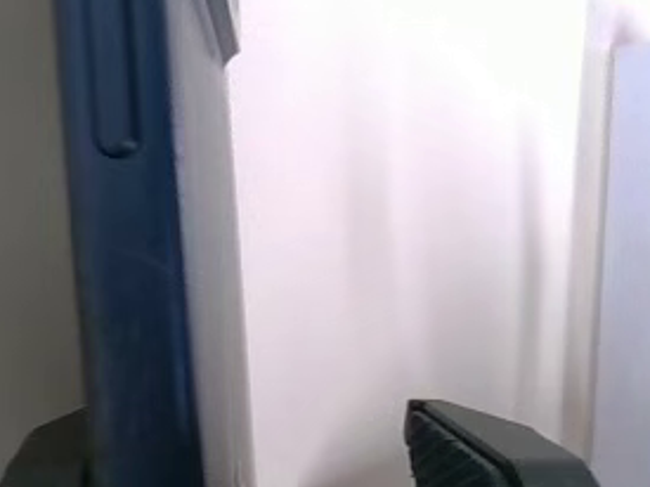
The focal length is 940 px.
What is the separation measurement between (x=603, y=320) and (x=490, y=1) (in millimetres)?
97

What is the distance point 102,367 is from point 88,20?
0.081ft

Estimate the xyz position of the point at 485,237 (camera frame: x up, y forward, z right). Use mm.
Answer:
(1, 217, 35)

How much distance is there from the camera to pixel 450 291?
204 millimetres

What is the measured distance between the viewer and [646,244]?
26.6 centimetres

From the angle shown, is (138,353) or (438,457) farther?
(438,457)

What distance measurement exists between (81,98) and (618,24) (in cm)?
24.9

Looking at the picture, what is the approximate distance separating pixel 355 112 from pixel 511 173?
0.214ft

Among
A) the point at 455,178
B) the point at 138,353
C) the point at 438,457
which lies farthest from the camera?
the point at 455,178

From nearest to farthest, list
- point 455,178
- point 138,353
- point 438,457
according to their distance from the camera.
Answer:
1. point 138,353
2. point 438,457
3. point 455,178

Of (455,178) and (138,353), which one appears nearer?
(138,353)

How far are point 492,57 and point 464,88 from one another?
16 millimetres

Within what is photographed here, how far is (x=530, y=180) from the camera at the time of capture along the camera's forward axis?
0.774ft

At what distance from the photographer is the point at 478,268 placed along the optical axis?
0.214 m

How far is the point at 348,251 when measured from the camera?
6.78 inches

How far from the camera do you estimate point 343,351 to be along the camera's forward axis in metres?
0.171

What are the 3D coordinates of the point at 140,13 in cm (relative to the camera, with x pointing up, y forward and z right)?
(1.6, 6.7, -1.3)

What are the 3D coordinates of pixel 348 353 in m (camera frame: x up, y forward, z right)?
(-0.020, 0.172, 0.004)

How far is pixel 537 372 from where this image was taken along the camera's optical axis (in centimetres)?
23.8

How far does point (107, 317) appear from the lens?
2.57 inches

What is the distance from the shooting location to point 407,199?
0.190 meters
